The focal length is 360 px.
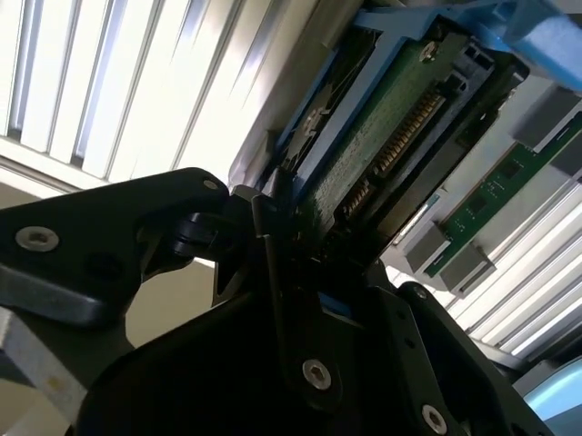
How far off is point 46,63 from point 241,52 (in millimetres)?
123

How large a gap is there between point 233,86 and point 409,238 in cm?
16.8

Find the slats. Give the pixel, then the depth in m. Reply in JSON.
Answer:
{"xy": [137, 82], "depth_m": 0.227}

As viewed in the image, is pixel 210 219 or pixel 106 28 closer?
pixel 210 219

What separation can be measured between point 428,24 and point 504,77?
0.03 m

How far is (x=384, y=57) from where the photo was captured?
11.4 cm

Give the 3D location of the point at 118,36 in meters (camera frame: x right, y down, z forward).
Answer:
(-0.102, -0.107, 0.213)

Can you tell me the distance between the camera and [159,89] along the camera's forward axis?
0.23m

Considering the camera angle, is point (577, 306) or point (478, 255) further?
point (577, 306)

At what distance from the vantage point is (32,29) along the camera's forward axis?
21.2 cm

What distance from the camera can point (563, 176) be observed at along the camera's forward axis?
0.801 ft

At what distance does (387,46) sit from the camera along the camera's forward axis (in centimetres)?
11.5

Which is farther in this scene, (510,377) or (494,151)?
(510,377)

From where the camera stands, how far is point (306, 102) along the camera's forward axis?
19.3 cm

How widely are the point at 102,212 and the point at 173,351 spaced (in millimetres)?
37

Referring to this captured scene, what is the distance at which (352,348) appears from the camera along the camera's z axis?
0.09 metres

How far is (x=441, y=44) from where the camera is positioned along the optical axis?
0.09m

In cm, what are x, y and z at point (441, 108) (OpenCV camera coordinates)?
(3.9, -2.8, 9.2)
